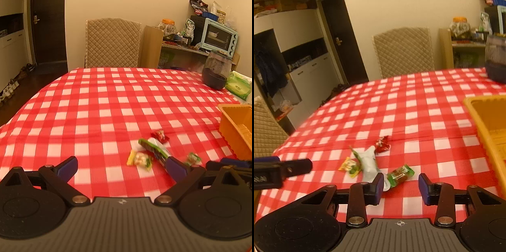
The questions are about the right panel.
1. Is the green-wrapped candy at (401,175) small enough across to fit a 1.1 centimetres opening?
No.
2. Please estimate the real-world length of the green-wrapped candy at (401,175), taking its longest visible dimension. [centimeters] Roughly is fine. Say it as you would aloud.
Four centimetres.
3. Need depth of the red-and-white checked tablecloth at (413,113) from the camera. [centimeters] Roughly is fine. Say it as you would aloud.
Thirty-six centimetres.
